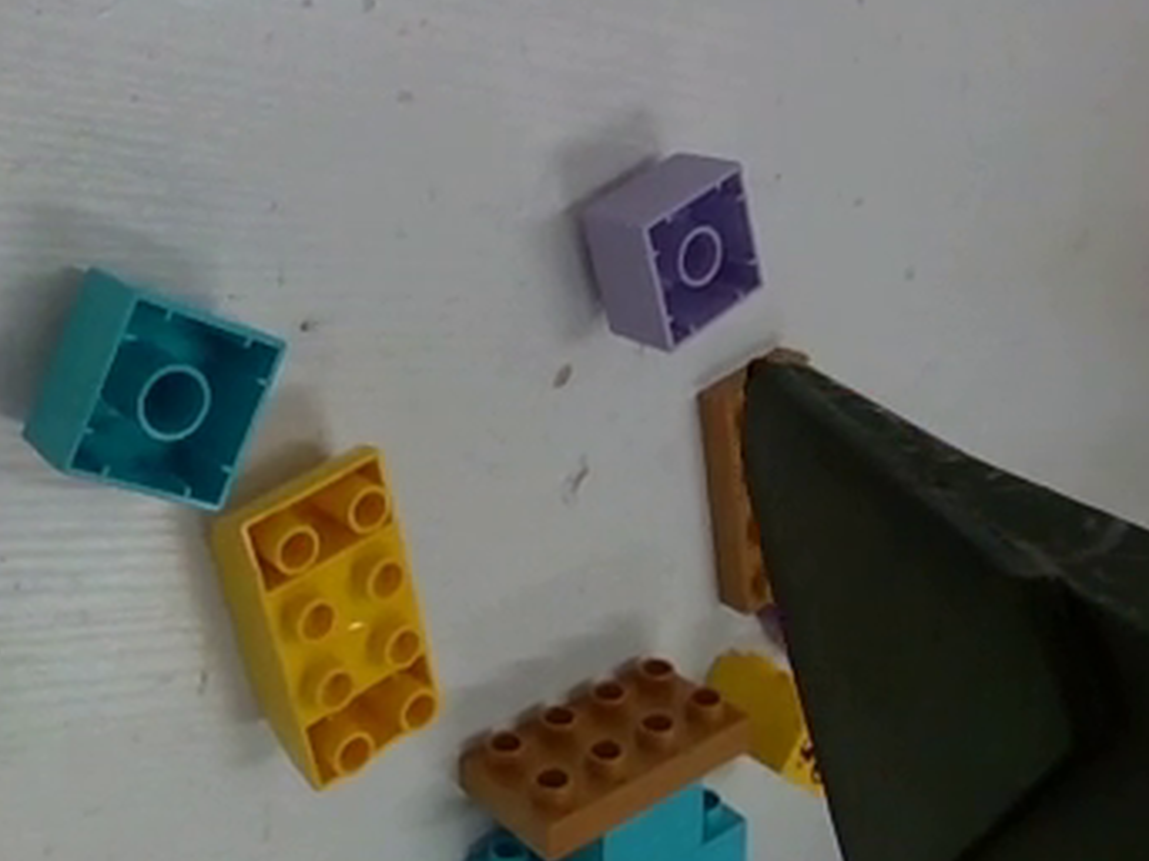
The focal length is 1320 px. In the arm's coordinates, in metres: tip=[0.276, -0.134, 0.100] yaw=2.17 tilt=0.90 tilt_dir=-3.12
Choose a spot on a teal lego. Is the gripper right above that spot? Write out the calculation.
Teal lego: at (152, 396)
Where the gripper would land: (89, 279)
Offset right in the picture: about 0.011 m
Offset up in the picture: about -0.022 m
Picture right, in the arm's axes = (cos(yaw), sin(yaw)) = (cos(2.17), sin(2.17)) = (-0.564, 0.826)
Picture up, in the arm's axes = (-sin(yaw), cos(yaw)) = (-0.826, -0.564)
Move = offset right * picture right + offset up * picture up = 0.011 * (-0.564, 0.826) + (-0.022) * (-0.826, -0.564) = (0.012, 0.021) m
Goal = tip + move = (0.276, -0.134) + (0.012, 0.021) = (0.288, -0.113) m
Length of the move = sqrt(0.012^2 + 0.021^2) = 0.024 m
Lined up (within 0.02 m)? 0.024 >= 0.02, so no
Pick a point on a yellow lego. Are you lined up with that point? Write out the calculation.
Yellow lego: at (313, 571)
Where the gripper would land: (89, 279)
Offset right in the picture: about 0.040 m
Offset up in the picture: about -0.060 m
Picture right, in the arm's axes = (cos(yaw), sin(yaw)) = (cos(2.17), sin(2.17)) = (-0.564, 0.826)
Picture up, in the arm's axes = (-sin(yaw), cos(yaw)) = (-0.826, -0.564)
Move = offset right * picture right + offset up * picture up = 0.040 * (-0.564, 0.826) + (-0.060) * (-0.826, -0.564) = (0.027, 0.067) m
Goal = tip + move = (0.276, -0.134) + (0.027, 0.067) = (0.303, -0.067) m
Length of the move = sqrt(0.027^2 + 0.067^2) = 0.072 m
Lined up (within 0.02 m)? 0.072 >= 0.02, so no
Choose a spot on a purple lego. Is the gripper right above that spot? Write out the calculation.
Purple lego: at (671, 246)
Where the gripper would land: (89, 279)
Offset right in the picture: about 0.127 m
Offset up in the picture: about -0.008 m, ignoring height (the point only appears above the landing spot because of the viewpoint)
Picture right, in the arm's axes = (cos(yaw), sin(yaw)) = (cos(2.17), sin(2.17)) = (-0.564, 0.826)
Picture up, in the arm's axes = (-sin(yaw), cos(yaw)) = (-0.826, -0.564)
Move = offset right * picture right + offset up * picture up = 0.127 * (-0.564, 0.826) + (-0.008) * (-0.826, -0.564) = (-0.065, 0.109) m
Goal = tip + move = (0.276, -0.134) + (-0.065, 0.109) = (0.211, -0.025) m
Length of the move = sqrt((-0.065)^2 + 0.109^2) = 0.127 m
Lined up (within 0.02 m)? 0.127 >= 0.02, so no
